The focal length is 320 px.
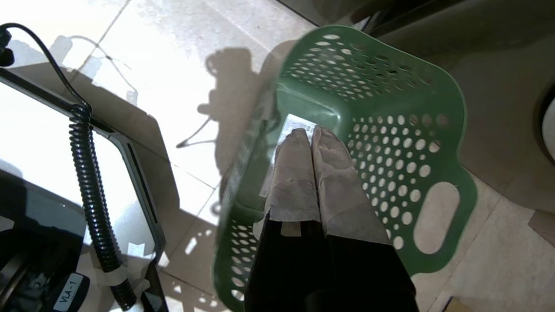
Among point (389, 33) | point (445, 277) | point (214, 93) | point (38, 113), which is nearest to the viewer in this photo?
point (38, 113)

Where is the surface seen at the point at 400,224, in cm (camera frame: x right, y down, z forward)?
(18.9, 10.6, 48.8)

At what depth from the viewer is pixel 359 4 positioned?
460 mm

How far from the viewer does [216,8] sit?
60.1 cm

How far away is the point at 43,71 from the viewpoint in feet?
1.802

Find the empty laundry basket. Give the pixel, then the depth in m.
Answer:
[409, 120], 0.504 m

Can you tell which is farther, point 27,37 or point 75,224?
point 27,37

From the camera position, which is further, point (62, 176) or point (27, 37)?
point (27, 37)

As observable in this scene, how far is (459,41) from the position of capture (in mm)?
394

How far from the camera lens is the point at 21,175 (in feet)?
1.259

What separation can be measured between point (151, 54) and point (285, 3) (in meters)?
0.265

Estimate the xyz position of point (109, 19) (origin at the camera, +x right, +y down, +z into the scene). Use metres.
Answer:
(-0.303, -0.244, 0.562)

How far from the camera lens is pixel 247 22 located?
61.7 centimetres

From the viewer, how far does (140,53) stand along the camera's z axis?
1.906ft

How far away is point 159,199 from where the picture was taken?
627mm

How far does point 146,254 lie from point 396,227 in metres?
0.379

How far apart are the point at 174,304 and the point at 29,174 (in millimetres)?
405

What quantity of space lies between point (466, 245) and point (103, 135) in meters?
0.863
